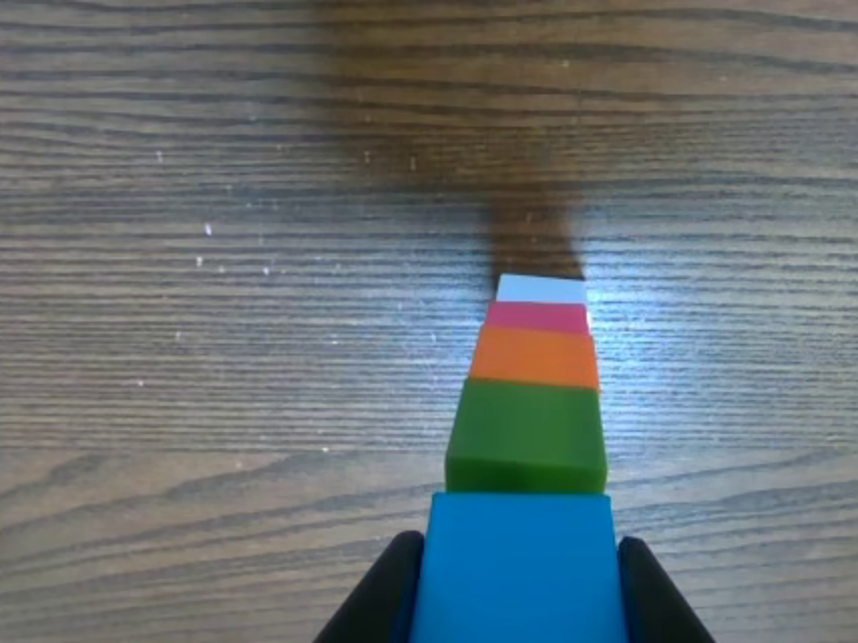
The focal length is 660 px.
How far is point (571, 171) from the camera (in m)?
0.183
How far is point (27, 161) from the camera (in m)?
0.187
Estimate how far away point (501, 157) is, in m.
0.182
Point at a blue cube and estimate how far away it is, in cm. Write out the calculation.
Pixel: (519, 639)
Endpoints: (416, 607), (621, 607)
Span in pixels = 621 - 416 = 205 px
Physical span ≈ 2.4 cm
Distance = focal length · physical span / span in pixels = 660 · 2.4 / 205 = 7.7 cm
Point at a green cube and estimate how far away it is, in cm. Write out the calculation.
Pixel: (527, 445)
Endpoints: (453, 435), (602, 438)
Span in pixels = √((602 - 453)² + (438 - 435)²) = 149 px
Physical span ≈ 2.5 cm
Distance = focal length · physical span / span in pixels = 660 · 2.5 / 149 = 11.1 cm
